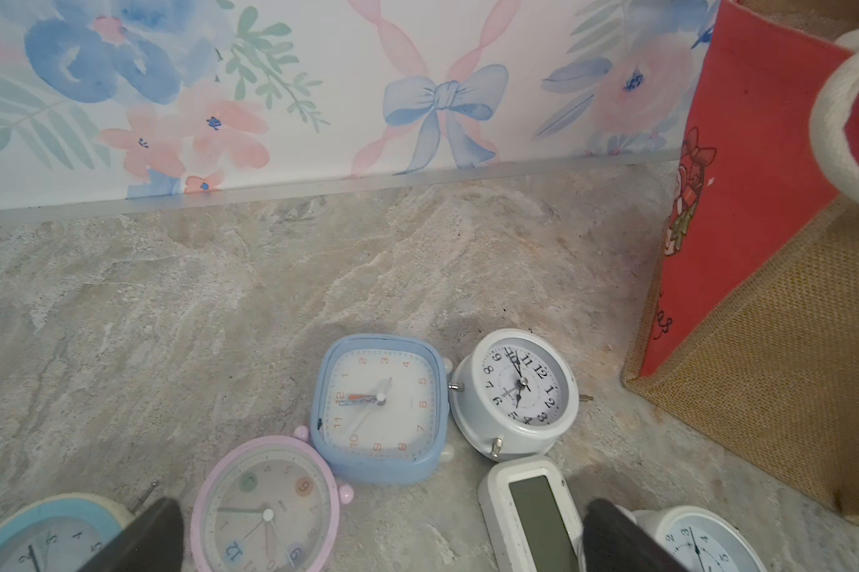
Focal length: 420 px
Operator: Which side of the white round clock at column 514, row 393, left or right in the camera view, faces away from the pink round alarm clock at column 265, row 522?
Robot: right
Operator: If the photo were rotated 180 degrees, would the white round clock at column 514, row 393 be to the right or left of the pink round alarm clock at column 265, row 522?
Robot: left
